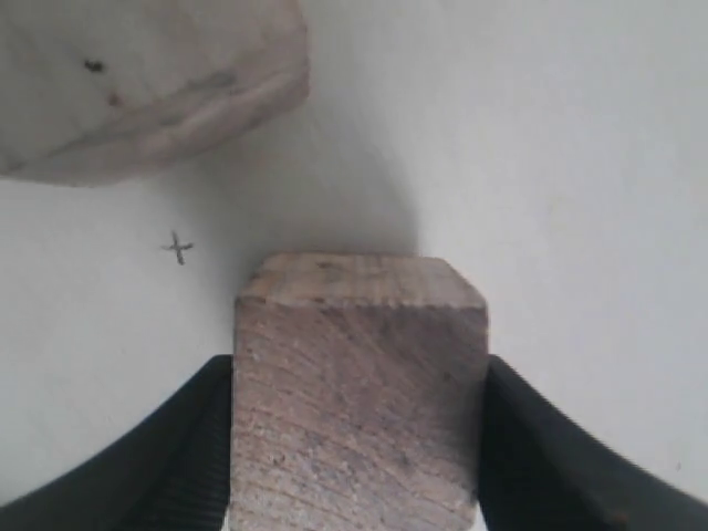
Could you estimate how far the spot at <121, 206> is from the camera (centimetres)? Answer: The camera is 15.6 cm from the spot at <121, 206>.
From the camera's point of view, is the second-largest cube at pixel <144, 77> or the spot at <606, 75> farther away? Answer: The spot at <606, 75> sits farther back.
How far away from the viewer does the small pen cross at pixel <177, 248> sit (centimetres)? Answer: Roughly 15.8 cm.
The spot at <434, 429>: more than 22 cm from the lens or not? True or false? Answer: false
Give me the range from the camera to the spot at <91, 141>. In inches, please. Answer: It's roughly 3.9 in from the lens.
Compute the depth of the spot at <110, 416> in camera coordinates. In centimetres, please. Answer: 15.9 cm or so.
